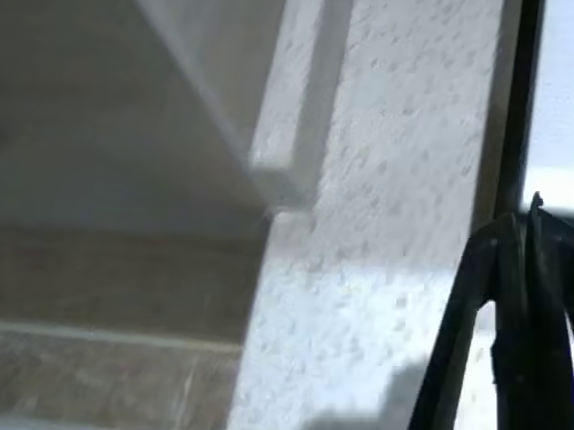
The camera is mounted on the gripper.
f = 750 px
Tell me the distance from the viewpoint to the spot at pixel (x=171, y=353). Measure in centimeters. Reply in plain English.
The depth is 61.2 centimetres.
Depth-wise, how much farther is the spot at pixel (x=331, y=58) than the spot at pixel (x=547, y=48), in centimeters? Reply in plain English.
Roughly 7.4 centimetres.
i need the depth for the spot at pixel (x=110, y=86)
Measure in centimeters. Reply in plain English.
Approximately 31.6 centimetres.
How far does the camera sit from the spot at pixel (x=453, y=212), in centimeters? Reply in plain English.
Close to 32.2 centimetres.
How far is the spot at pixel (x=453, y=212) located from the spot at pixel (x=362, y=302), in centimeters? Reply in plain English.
The distance is about 5.7 centimetres.
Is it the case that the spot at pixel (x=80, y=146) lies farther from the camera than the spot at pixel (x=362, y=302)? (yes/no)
yes
